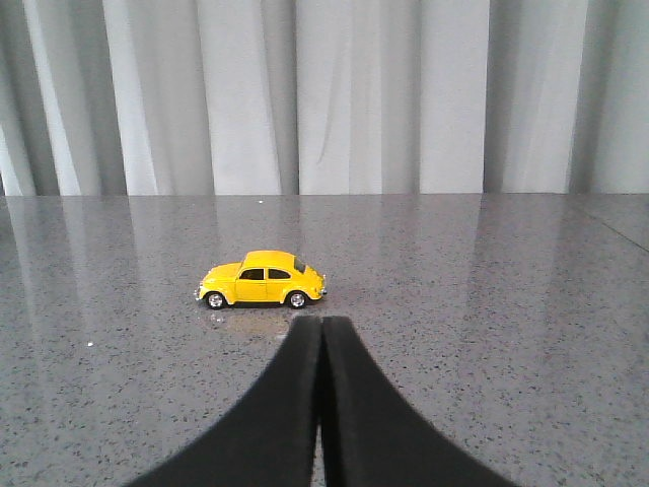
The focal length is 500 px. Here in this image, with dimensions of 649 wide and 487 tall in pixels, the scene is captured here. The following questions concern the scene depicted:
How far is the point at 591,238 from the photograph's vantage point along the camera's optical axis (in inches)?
22.54

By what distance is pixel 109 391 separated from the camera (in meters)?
0.322

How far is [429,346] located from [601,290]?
194 mm

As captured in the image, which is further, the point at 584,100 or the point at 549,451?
the point at 584,100

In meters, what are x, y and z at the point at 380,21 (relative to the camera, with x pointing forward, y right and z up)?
(0.672, 0.080, 0.281)

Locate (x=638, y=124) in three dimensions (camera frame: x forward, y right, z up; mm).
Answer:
(711, 448, 152)

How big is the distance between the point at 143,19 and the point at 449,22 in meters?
0.413

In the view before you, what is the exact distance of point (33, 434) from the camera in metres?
0.286

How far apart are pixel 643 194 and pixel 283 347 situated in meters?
0.811

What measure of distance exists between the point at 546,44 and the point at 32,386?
27.24 inches

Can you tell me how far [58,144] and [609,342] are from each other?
73.3 cm

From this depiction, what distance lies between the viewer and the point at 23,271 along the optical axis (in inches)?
19.69

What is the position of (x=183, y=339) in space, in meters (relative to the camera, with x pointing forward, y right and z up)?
(0.380, -0.105, -0.081)

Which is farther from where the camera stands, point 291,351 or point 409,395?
point 409,395

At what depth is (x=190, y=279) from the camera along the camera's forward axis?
481mm

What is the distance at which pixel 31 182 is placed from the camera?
2.547ft

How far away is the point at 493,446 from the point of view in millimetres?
274

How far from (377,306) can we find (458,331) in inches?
2.81

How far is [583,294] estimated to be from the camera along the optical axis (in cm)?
44.5

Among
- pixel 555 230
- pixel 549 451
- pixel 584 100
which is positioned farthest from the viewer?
pixel 584 100

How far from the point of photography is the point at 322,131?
0.724 meters

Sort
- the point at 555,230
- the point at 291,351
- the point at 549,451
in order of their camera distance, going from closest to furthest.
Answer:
1. the point at 291,351
2. the point at 549,451
3. the point at 555,230
